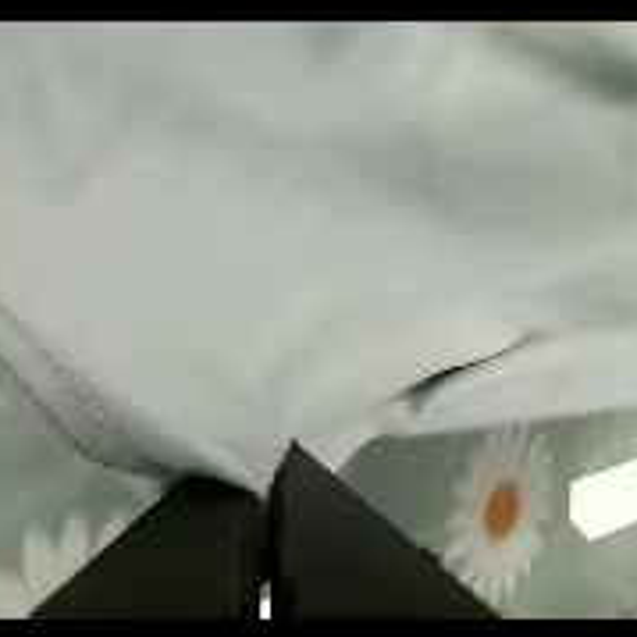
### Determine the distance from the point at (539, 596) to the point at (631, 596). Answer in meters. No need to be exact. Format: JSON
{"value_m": 0.13}

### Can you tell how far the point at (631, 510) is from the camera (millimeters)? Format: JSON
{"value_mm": 686}

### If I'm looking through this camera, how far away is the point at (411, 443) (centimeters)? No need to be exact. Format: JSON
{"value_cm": 51}

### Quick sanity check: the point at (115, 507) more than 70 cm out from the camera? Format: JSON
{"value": false}

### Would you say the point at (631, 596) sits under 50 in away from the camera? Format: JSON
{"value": true}

